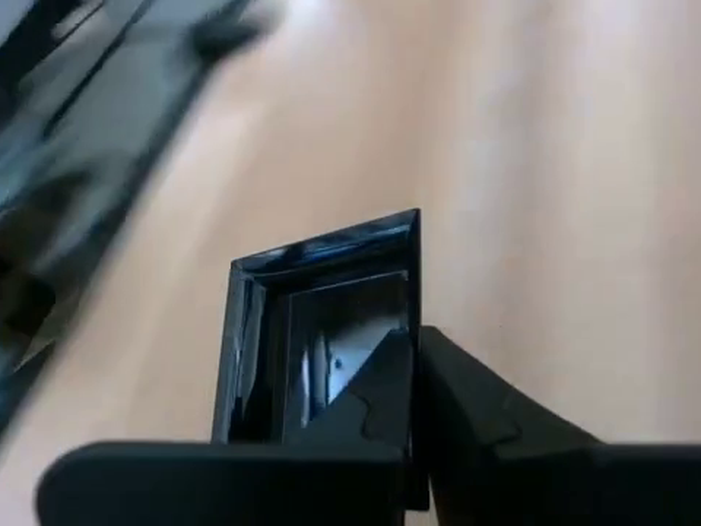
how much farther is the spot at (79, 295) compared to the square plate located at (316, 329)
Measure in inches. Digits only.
3.1
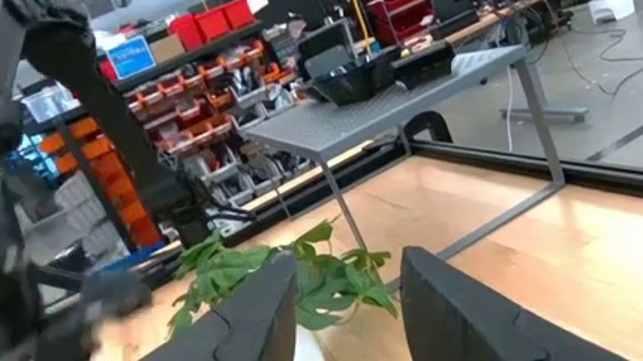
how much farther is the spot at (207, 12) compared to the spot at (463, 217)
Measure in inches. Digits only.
65.7
